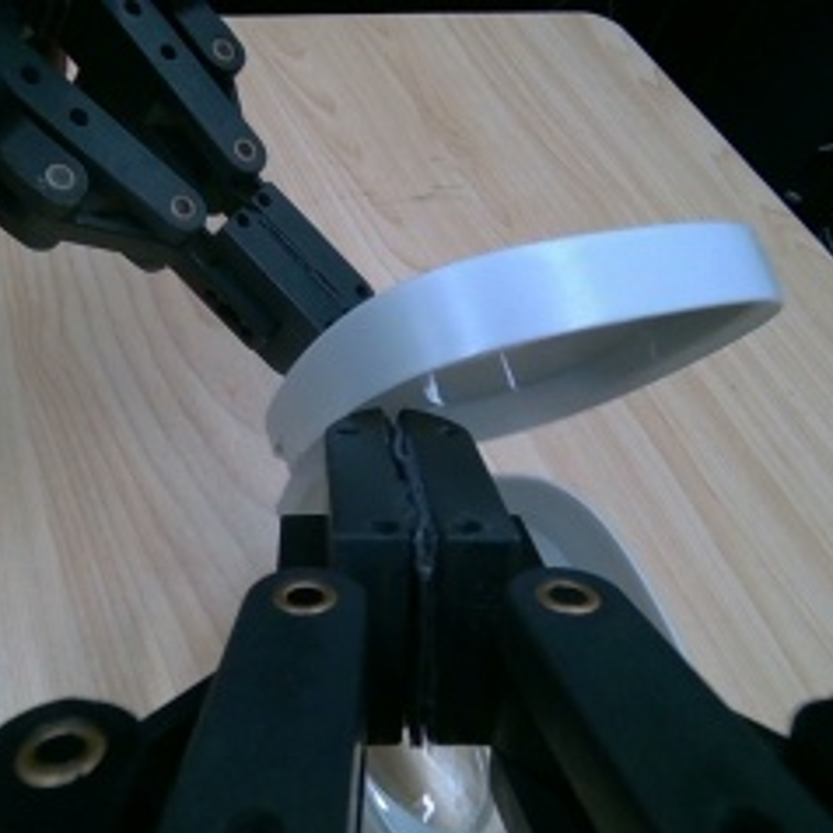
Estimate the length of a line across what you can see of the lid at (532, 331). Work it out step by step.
True span ≈ 7.7 cm
Opposite edges: (267, 431), (761, 245)
Apparent span = sqrt((761 - 267)^2 + (431 - 245)^2) = 528 px
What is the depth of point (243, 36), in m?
0.42
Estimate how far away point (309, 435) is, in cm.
11.6
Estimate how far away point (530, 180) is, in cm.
40.2
